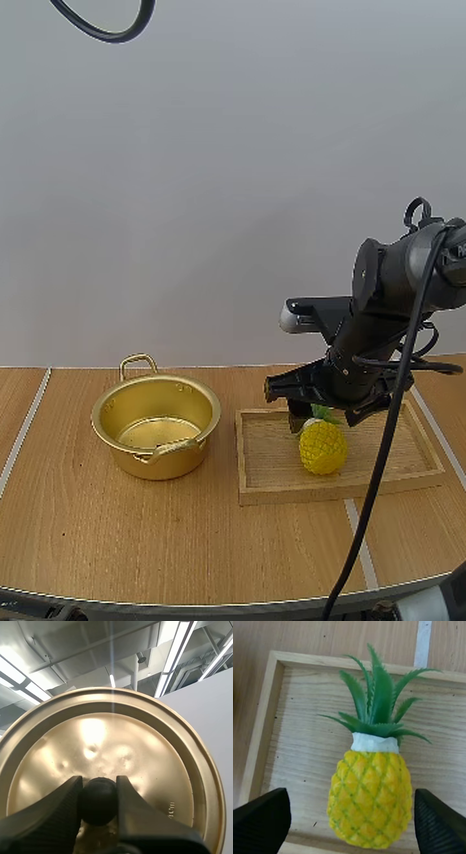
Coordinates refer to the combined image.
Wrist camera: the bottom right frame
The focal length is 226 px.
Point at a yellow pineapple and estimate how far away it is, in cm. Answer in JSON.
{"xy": [370, 796], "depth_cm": 13.1}
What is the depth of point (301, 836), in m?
0.188
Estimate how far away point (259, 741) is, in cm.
18.4
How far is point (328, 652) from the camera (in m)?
0.214
